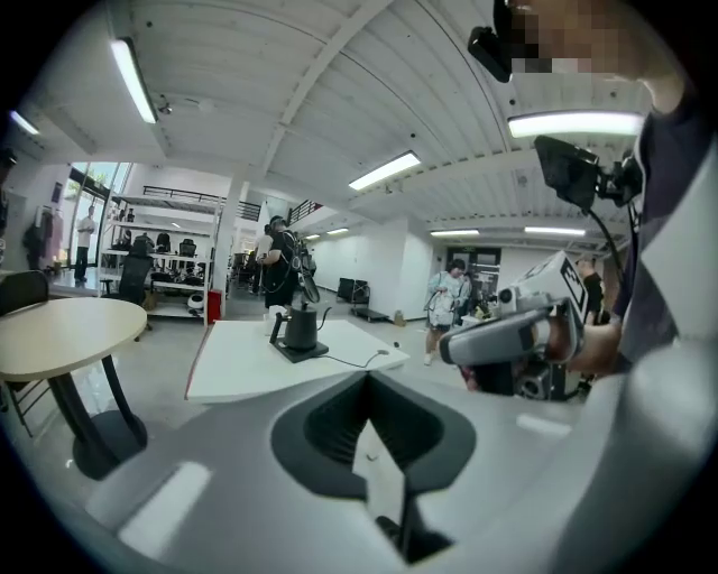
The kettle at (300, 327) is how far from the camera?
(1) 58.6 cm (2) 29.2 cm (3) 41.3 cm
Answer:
1
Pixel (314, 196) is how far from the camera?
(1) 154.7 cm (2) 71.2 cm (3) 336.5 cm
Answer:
3
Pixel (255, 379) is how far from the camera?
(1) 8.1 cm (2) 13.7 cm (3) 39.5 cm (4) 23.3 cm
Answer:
3
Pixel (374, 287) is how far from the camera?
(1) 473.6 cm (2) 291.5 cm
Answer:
1
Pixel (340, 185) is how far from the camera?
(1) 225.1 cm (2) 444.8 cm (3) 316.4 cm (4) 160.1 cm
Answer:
3
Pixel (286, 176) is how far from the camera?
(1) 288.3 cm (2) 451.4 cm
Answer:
1
